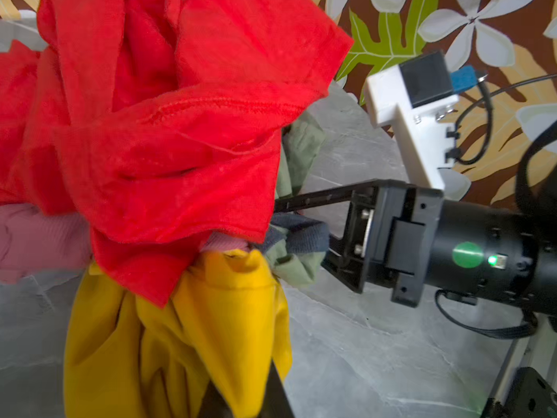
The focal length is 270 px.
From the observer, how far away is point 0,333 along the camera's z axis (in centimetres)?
17.5

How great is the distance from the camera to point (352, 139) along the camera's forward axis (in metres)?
0.48

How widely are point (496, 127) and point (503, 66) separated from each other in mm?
82

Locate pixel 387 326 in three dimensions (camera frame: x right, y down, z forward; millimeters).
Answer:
(119, 124, 319)

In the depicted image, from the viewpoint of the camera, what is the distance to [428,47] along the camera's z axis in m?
0.49

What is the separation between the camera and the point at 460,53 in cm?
46.9

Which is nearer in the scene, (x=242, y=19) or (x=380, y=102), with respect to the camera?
(x=242, y=19)

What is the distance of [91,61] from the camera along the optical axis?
129 mm

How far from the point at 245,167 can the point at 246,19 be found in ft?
0.34

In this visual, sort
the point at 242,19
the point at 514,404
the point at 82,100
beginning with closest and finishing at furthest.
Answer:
the point at 82,100, the point at 242,19, the point at 514,404

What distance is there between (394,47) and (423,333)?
462mm

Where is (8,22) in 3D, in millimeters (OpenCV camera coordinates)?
(-380, -245, 323)

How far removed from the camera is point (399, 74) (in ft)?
0.61

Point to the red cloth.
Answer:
(152,118)

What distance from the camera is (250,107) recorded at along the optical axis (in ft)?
0.37

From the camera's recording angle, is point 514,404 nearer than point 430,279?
No

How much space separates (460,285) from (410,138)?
0.09 metres

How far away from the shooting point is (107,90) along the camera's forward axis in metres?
0.12
